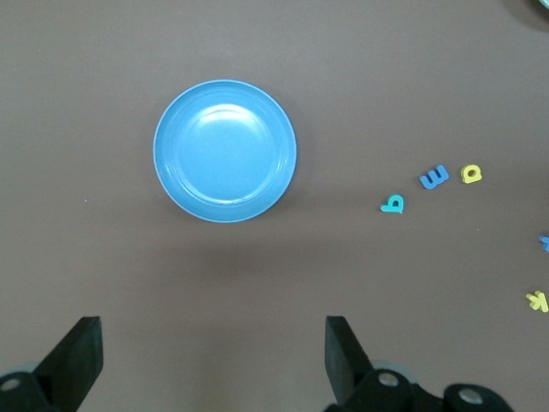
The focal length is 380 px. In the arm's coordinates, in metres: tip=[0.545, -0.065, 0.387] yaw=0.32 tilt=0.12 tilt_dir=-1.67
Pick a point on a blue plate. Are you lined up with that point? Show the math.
Blue plate: at (225, 151)
Going straight down, the gripper lands at: (244, 172)
Gap right in the picture ≈ -0.026 m
Gap up in the picture ≈ 0.032 m
Picture right, in the arm's axes = (cos(yaw), sin(yaw)) = (cos(0.32), sin(0.32)) = (0.949, 0.315)
Picture up, in the arm's axes = (-sin(yaw), cos(yaw)) = (-0.315, 0.949)
Move = gap right × picture right + gap up × picture up = -0.026 × (0.949, 0.315) + 0.032 × (-0.315, 0.949) = (-0.035, 0.022) m
New position = tip + move = (0.545, -0.065) + (-0.035, 0.022) = (0.510, -0.043) m
Length of the move = √((-0.035)² + 0.022²) = 0.041 m
Lined up (within 0.02 m)? 0.041 ≥ 0.02, so no
